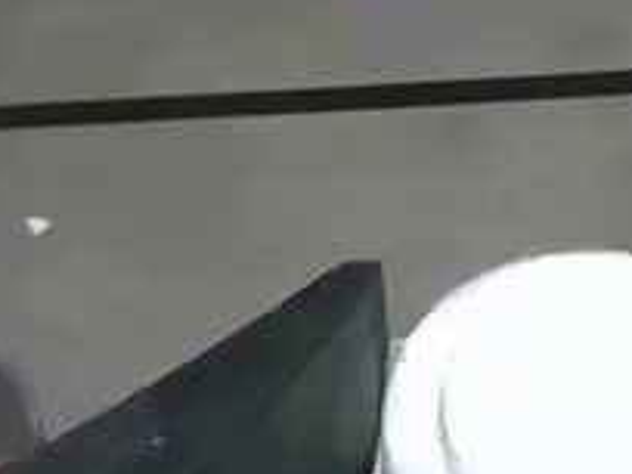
point x=487, y=128 depth: 163.8 centimetres.
point x=500, y=277 distance from lens: 11.4 centimetres.
point x=249, y=463 camera range: 7.3 centimetres.
direct distance point x=190, y=72–point x=329, y=289: 187.8 centimetres.
estimated 3D distance, point x=168, y=175 to point x=249, y=463: 167.0 centimetres.
